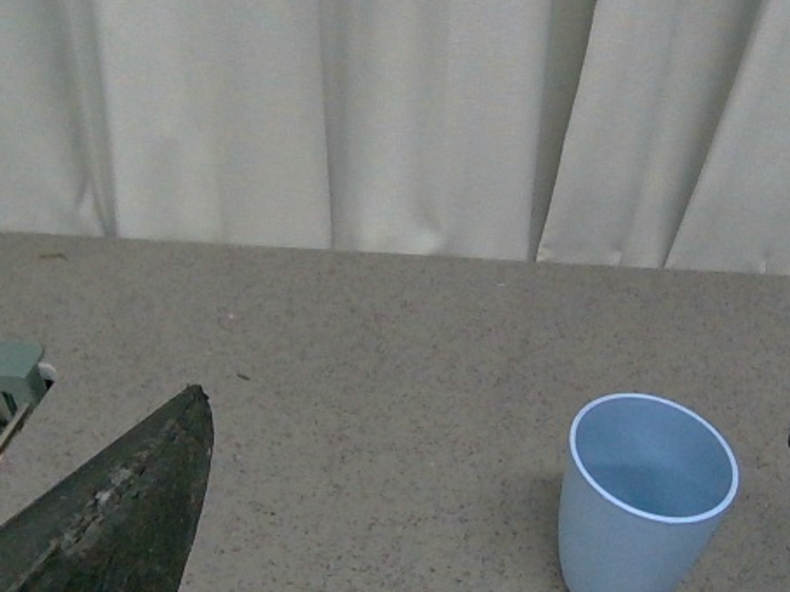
To point right at the blue cup at x=651, y=476, I need to shift 11.2 centimeters right and 21.1 centimeters down.
The along-axis distance from the fingertips to the blue cup at x=651, y=476 works out to 19.9 centimeters.
